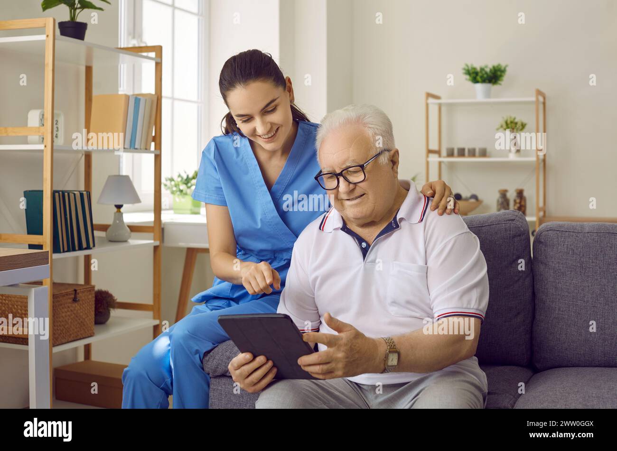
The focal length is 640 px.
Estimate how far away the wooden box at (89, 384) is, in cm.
264.8
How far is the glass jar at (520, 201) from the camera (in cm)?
414.5
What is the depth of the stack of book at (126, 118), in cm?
260.4
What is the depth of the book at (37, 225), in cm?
229.3
